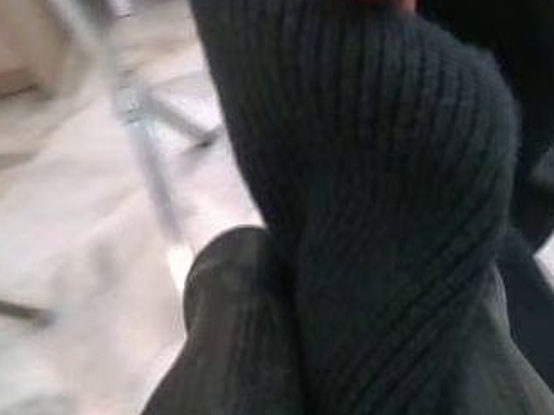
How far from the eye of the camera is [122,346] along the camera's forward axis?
961 millimetres

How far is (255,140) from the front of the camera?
66 mm

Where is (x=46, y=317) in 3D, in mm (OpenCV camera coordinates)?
(-349, 169, 1017)

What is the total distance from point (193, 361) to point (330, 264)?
0.016m

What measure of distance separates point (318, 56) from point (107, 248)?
1.074 metres

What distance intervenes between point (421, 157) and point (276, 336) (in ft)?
0.069

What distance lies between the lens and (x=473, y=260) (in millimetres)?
60

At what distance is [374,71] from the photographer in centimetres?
5.9

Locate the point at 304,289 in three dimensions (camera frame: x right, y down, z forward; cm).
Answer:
(0.3, 0.8, 6.5)

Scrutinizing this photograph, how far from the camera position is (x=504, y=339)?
64mm

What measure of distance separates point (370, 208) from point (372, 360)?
0.044 ft

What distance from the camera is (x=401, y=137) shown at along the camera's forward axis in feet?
0.193

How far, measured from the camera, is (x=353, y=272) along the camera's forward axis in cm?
6.1

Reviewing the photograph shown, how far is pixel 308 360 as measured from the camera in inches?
2.44

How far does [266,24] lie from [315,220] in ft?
0.061

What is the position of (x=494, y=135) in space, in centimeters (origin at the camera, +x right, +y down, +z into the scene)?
(1.9, -0.6, 6.0)

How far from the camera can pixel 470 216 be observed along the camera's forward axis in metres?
0.060
